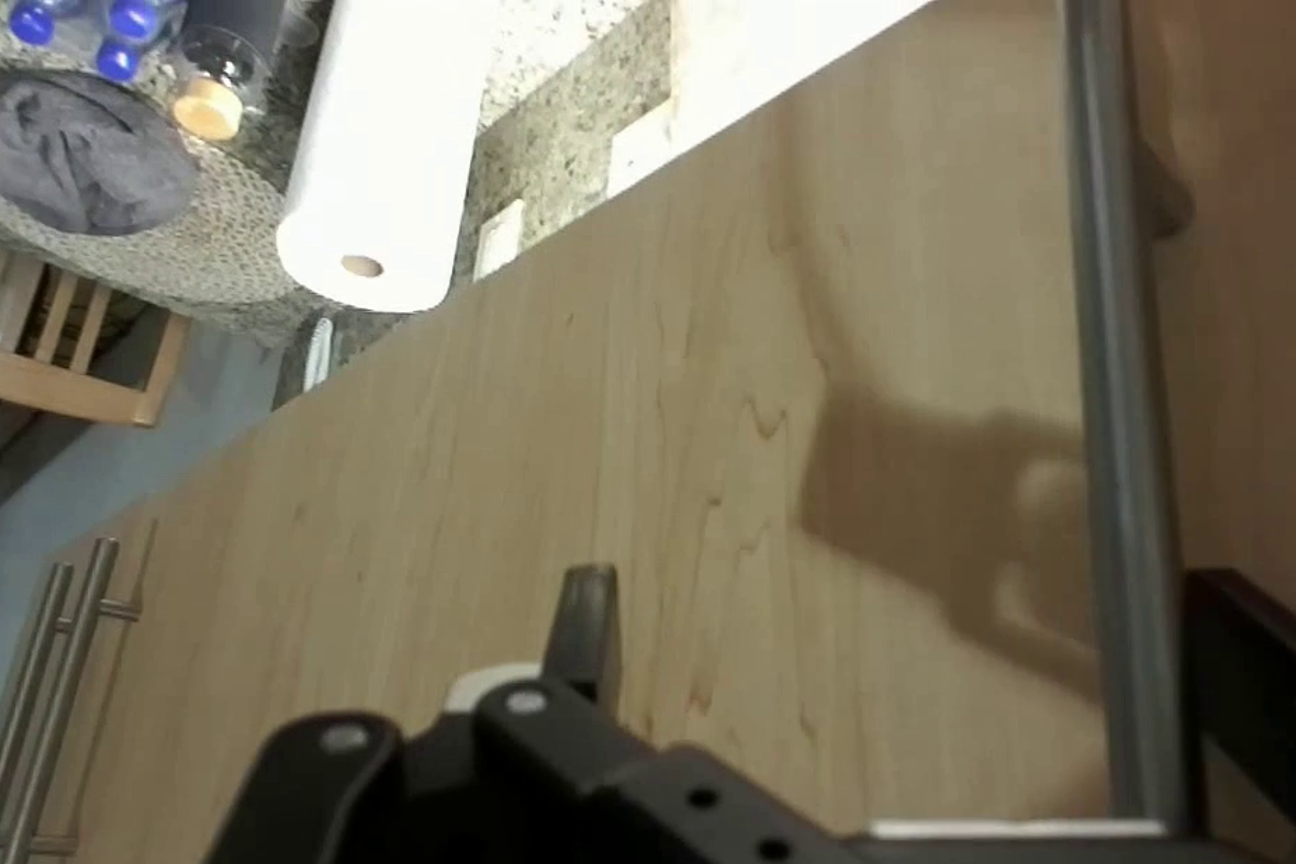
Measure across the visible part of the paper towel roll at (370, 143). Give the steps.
True span ≈ 15.3 cm
Edges: (303, 132), (470, 161)
Span in pixels = √((470 − 303)² + (161 − 132)²) = 169 px
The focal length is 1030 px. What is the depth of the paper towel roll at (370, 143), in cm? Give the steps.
Depth = focal length × true span ÷ span in pixels = 1030 × 15.3 ÷ 169 = 93.2 cm
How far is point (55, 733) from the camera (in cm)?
60.1
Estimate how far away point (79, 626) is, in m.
0.619
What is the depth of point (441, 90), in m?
0.997
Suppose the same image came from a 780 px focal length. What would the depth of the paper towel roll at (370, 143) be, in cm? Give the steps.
Depth = focal length × true span ÷ span in pixels = 780 × 15.3 ÷ 169 = 70.6 cm
